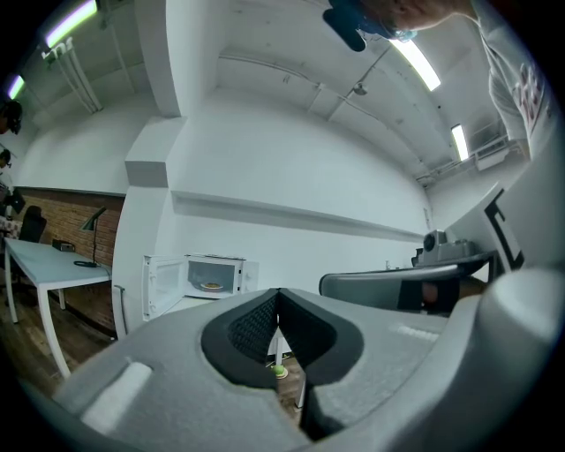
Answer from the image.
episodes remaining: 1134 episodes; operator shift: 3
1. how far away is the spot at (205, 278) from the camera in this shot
34.6 inches
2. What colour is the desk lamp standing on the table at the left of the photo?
The desk lamp is black.
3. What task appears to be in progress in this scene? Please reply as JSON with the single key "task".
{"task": "using a gripper near an open microwave, possibly to load or unload it"}
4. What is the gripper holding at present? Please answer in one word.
Nothing
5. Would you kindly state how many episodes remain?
There are 1134 episodes remaining.
